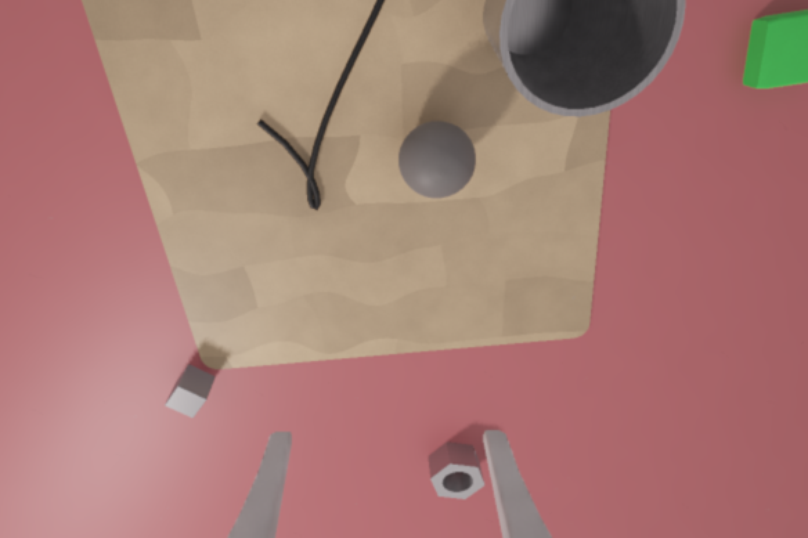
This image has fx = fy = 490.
how far to the ball at 436,159 from the fingertips
In cm, please. -> About 15.8 cm
how far to the plug at 783,50 from the fingertips
In cm, please. -> About 28.9 cm
how far to pixel 573,22 from the fingertips
In cm, please. -> About 22.6 cm
how far to the cup at 587,18 from the fingertips
In cm, please. -> About 21.9 cm
